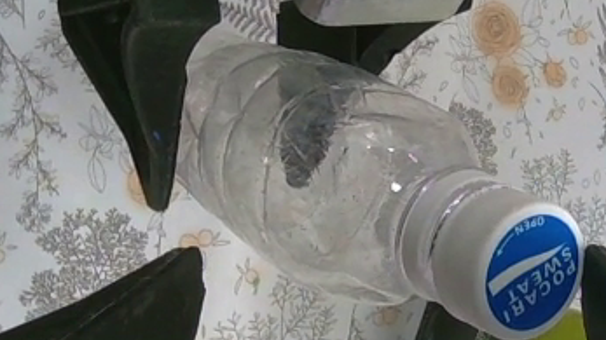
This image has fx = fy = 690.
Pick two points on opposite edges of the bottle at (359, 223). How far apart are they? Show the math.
True size: about 5.6 cm
Edges: (326, 292), (420, 99)
Size in pixels = sqrt((420 - 326)^2 + (292 - 99)^2) = 215 px
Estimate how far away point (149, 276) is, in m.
0.121
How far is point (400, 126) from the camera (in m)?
0.170
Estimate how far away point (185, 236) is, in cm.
40.9
